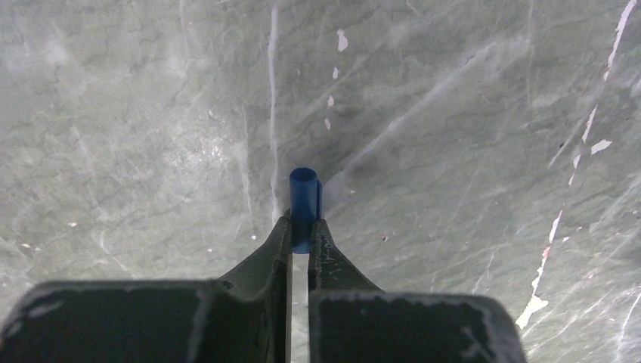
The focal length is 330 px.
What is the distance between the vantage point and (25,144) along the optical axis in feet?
0.391

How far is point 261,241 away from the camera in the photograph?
0.159 metres

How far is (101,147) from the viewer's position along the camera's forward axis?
0.403 ft

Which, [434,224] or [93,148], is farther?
[434,224]

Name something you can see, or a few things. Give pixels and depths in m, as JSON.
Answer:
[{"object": "blue pen cap", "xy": [305, 198], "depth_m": 0.129}]

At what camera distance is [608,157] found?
0.150 m

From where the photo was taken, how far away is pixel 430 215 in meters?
0.160

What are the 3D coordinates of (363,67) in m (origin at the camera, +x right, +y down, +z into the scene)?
(0.015, -0.041, 0.115)

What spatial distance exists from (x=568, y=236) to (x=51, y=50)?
24.7 cm

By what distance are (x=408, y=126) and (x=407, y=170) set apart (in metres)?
0.021

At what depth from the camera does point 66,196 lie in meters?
0.134

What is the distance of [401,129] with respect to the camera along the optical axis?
13.1 centimetres

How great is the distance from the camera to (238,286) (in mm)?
72

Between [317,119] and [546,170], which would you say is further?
[546,170]

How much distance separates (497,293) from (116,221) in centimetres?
21.9

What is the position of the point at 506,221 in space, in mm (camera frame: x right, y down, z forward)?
(97, 19, 168)

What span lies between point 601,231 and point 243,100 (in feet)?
0.669

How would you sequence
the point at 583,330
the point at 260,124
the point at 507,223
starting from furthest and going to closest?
1. the point at 583,330
2. the point at 507,223
3. the point at 260,124
